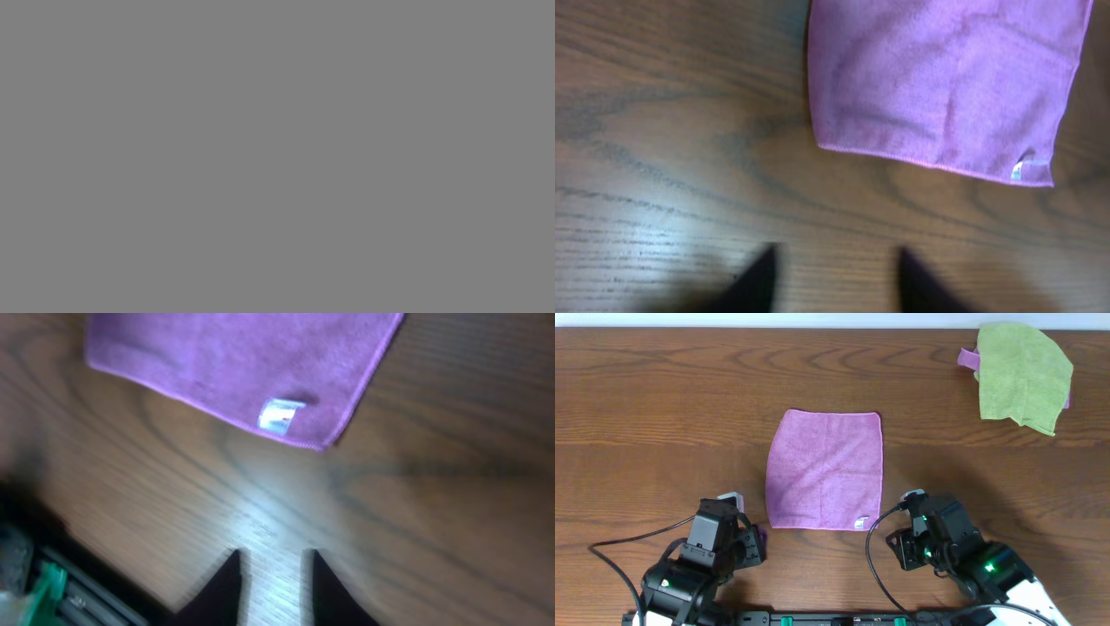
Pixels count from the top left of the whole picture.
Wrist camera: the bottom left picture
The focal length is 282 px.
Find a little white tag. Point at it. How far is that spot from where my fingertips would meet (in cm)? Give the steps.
Where the fingertips would meet: at (274, 571), depth ~ 9.5 cm
Little white tag: at (279, 414), depth ~ 19.2 cm
Forward = object depth - fingertip depth = 19.2 - 9.5 = 9.7 cm
Right of the fingertips ~ 0.3 cm
Down from the fingertips ~ -7.2 cm
Total distance = sqrt(forward**2 + right**2 + down**2) = sqrt(9.7**2 + 0.3**2 + (-7.2)**2) = 12.1 cm
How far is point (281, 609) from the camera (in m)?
0.204
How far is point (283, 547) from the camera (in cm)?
20.3
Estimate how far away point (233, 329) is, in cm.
20.9
